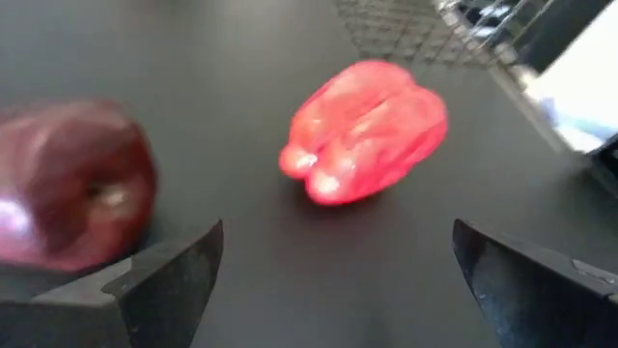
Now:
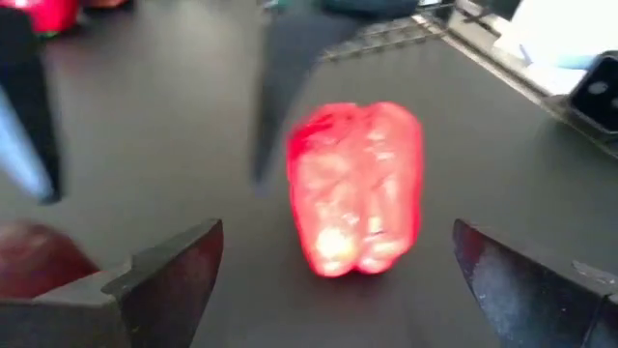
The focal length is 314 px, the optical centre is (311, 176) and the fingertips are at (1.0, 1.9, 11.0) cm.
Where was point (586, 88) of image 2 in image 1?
[610, 151]
